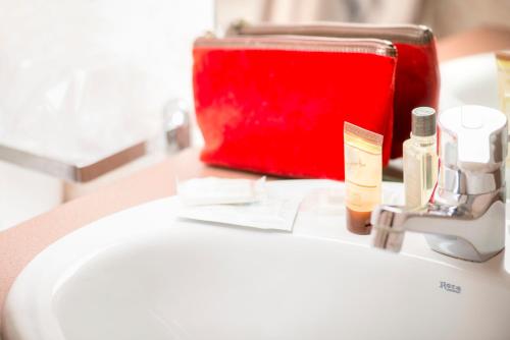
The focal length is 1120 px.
Need depth of point (465,131) from the camera. Reply in plain English.
Answer: 83.1cm from the camera.
What distance is the clear glass bottle at (420,158) from the camera at? Reply in plain English.
Answer: That's 88.2cm.
quick q: point (2,103) farther from cam than the faucet spout? (yes/no)
Answer: Yes
Which is farther away in this picture, point (16,208) or the amenity toiletry bottle at (361,176)? Reply in plain English.
Answer: Point (16,208), it's more distant.
